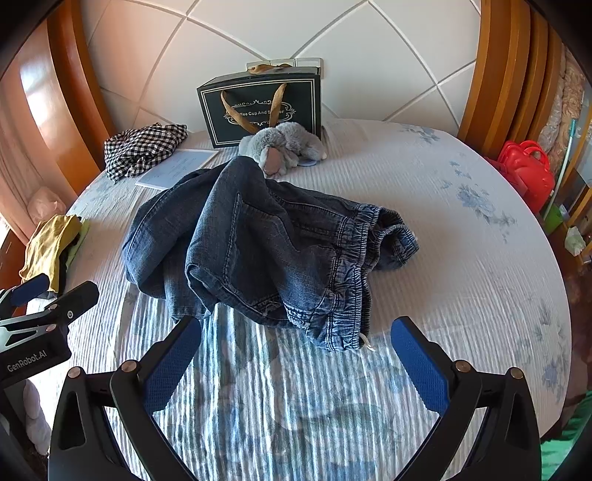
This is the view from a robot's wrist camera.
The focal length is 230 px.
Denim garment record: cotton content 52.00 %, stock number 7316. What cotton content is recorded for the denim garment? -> The recorded cotton content is 52.00 %.
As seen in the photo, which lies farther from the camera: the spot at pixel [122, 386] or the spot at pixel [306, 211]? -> The spot at pixel [306, 211].
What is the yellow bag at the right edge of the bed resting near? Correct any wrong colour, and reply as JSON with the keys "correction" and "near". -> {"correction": "The bag is red, not yellow.", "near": "the curved wooden slats"}
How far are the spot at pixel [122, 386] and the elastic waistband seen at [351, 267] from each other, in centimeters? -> 22.8cm.
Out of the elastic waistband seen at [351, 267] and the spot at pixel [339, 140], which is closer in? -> The elastic waistband seen at [351, 267].
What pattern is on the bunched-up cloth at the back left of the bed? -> It has a black and white checked pattern.
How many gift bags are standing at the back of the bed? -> There is one gift bag standing there.
